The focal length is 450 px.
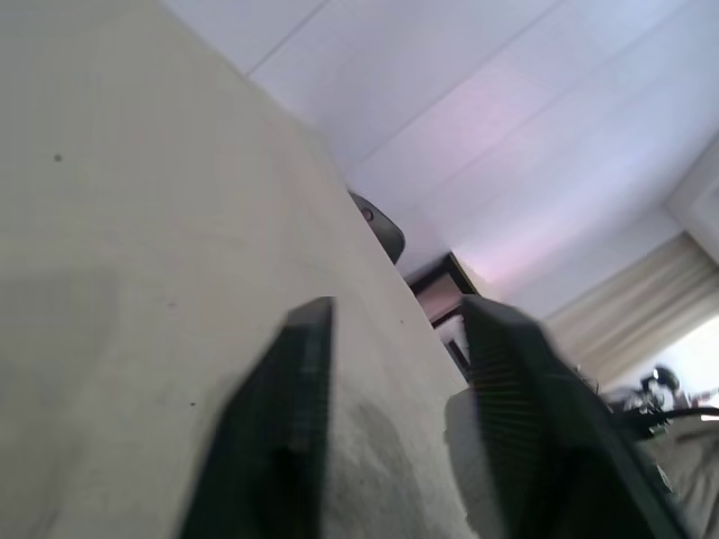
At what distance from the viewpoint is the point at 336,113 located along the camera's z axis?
909mm

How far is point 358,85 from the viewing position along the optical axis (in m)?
0.876

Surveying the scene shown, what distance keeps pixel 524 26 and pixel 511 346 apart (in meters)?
1.029

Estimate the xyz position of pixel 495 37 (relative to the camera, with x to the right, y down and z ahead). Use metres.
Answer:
(0.280, -0.493, 0.901)

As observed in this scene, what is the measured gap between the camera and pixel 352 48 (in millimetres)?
811

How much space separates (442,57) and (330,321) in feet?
3.070

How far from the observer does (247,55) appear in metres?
0.723

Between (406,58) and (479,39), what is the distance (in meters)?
0.162

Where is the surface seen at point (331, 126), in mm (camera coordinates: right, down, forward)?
(-61, -313, 928)

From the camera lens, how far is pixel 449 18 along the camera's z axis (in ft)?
2.736

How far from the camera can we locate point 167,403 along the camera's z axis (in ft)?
0.613

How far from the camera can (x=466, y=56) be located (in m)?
0.915

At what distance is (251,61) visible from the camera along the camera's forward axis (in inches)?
28.91

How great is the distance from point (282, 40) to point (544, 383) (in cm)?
79.7

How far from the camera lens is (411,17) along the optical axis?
0.807 metres

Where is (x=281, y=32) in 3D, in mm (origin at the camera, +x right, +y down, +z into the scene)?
(-131, -402, 719)

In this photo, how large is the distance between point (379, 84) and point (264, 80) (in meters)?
0.241
